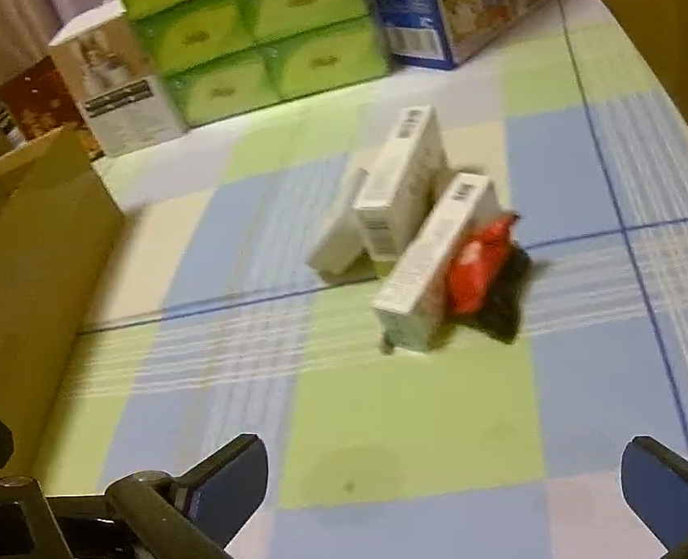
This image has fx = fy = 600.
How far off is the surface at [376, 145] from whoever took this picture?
approximately 56.6 cm

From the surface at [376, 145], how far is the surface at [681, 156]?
approximately 27.8 cm

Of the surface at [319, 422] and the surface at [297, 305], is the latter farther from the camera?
yes

